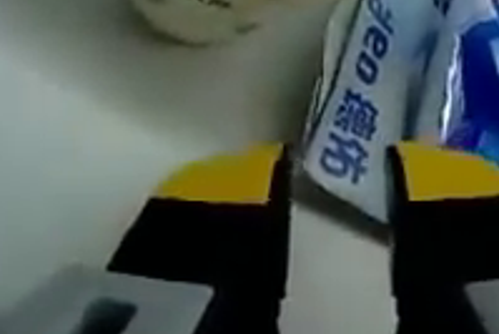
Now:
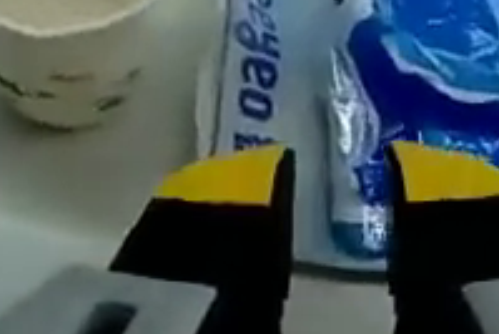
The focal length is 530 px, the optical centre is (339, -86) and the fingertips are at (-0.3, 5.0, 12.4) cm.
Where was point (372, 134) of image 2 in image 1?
[456, 118]
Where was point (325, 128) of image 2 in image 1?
[407, 105]
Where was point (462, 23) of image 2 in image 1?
out of view
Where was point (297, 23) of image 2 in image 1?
[405, 11]
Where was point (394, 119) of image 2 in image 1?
[470, 113]
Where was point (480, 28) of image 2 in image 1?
out of view
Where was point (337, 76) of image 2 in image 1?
[453, 58]
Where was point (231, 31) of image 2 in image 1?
out of view
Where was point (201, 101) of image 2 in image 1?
[329, 50]
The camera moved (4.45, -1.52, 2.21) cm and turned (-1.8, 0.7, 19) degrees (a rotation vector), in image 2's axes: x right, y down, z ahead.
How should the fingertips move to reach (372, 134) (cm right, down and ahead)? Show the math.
In image 1: (456, 118)
Lens distortion: too large to triangulate
Depth ≈ 13.9 cm
Right of the camera ≈ 0.9 cm
Down from the camera ≈ 6.1 cm
From the fingertips = (right, down, depth) − fingertips = (0.9, 6.1, 13.9) − (-0.3, 5.0, 12.4) = (1.2, 1.1, 1.5) cm
Is that point where the fingertips would close? maybe
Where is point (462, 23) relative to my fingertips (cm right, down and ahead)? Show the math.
In image 1: out of view, so can't triangulate
Depth ≈ 16.3 cm
Right of the camera ≈ 3.9 cm
Down from the camera ≈ 3.5 cm
From the fingertips = (right, down, depth) − fingertips = (3.9, 3.5, 16.3) − (-0.3, 5.0, 12.4) = (4.2, -1.5, 3.9) cm
Is that point where the fingertips would close? no
